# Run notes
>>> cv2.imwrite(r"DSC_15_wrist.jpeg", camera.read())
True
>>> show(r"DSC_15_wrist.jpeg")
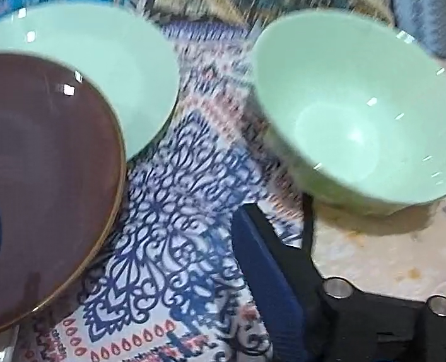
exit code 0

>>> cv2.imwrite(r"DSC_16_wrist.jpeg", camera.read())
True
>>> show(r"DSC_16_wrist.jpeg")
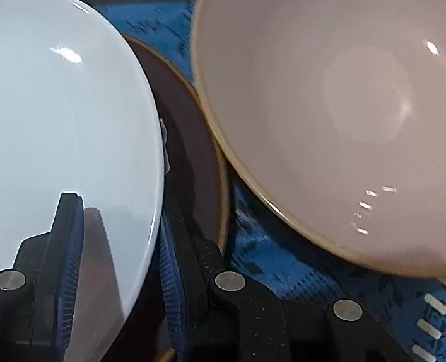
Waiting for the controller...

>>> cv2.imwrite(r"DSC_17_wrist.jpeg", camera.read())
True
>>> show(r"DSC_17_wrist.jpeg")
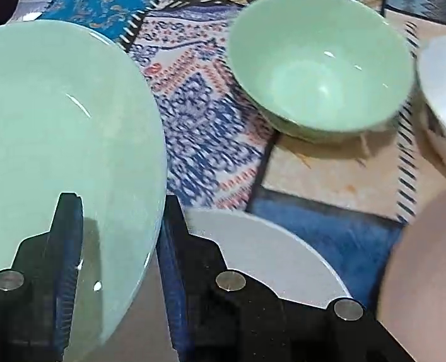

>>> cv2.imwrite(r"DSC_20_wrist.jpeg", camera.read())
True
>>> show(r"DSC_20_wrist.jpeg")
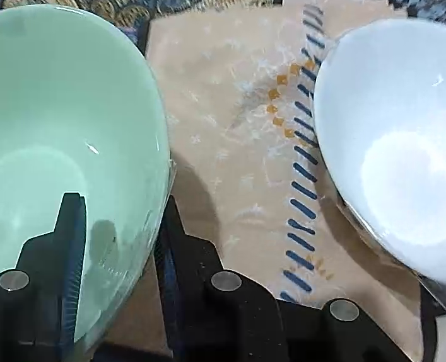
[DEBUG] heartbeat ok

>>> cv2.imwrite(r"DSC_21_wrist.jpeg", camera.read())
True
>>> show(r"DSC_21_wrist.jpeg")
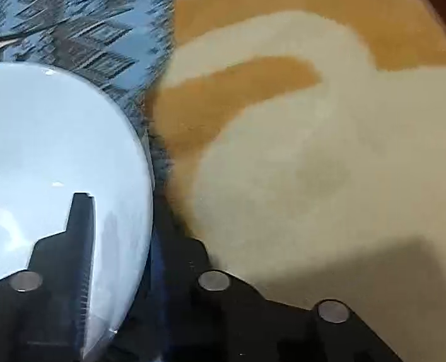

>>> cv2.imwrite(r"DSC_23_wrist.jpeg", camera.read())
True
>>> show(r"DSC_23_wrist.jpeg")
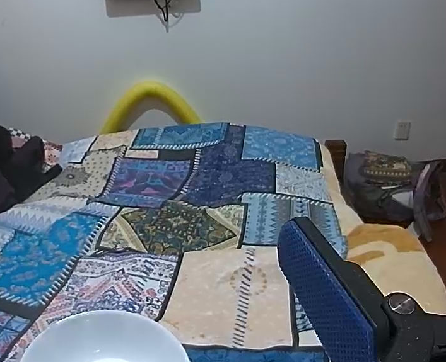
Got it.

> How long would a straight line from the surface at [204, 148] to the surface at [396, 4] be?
Approximately 1258 mm
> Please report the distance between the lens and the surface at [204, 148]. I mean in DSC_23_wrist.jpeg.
Approximately 989 mm
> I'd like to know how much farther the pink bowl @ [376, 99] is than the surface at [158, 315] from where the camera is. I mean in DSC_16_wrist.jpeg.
Approximately 38 mm
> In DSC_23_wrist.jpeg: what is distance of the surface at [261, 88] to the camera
Approximately 1715 mm
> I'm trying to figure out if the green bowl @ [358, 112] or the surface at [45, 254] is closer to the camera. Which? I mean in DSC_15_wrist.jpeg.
The surface at [45, 254]
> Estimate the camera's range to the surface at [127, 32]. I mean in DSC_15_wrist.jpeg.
Approximately 279 mm
